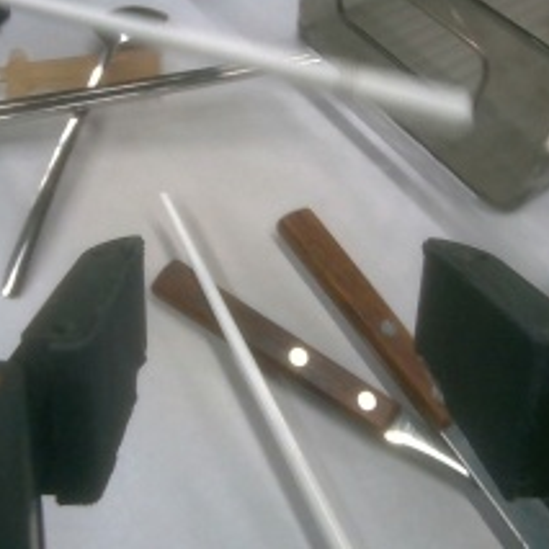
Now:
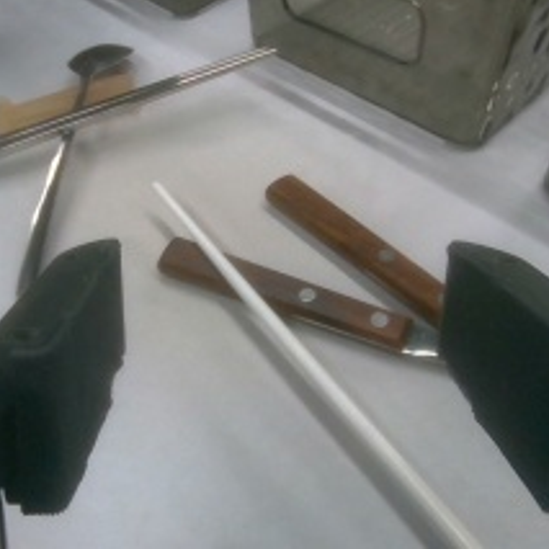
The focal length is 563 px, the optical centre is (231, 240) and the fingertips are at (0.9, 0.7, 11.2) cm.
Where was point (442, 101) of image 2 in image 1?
[485, 150]
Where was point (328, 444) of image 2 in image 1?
[289, 521]
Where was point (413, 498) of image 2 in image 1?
out of view
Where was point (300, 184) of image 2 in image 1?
[315, 222]
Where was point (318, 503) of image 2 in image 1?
out of view
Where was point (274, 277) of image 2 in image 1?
[268, 327]
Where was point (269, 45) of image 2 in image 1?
[313, 42]
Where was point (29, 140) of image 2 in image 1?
[41, 112]
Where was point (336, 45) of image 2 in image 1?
[384, 62]
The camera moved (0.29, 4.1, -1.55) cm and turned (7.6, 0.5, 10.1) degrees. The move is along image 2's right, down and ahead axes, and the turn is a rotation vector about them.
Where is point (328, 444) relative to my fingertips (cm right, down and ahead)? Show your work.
Match in image 1: (289, 521)
Lens distortion: small
Without the rotation = (289, 521) rotated by (-7.6, -0.5, -10.1) degrees = (347, 605)
Shift in y = 605 − 444 = 161 px
Pixels from centre = 605 − 240 = 365 px
Depth = (focal length × move down − pixels from centre × move ahead) / shift = (563 × 4.1 − 365 × (-1.55)) / 161 = (2308.3 − (-565.75)) / 161 = 2874.05 / 161 = 17.9 cm
Right of the camera = (x − centre x) × depth / focal length = (328 − 231) × 17.9 / 563 = 3.1 cm
Down from the camera = (y − centre y) × depth / focal length = (444 − 240) × 17.9 / 563 = 6.5 cm
From the fingertips = (right, down, depth) − fingertips = (3.1, 6.5, 17.9) − (0.9, 0.7, 11.2) = (2.2, 5.8, 6.7) cm
If I closed now, would that point be between the fingertips? no
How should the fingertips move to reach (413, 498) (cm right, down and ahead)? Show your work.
Match in image 1: out of view, so can't triangulate
Depth by eye ≈ 16.5 cm
Right of the camera ≈ 5.4 cm
Down from the camera ≈ 7.7 cm
From the fingertips = (right, down, depth) − fingertips = (5.4, 7.7, 16.5) − (0.9, 0.7, 11.2) = (4.5, 7.0, 5.3) cm
If I closed now, would that point be between the fingertips? no
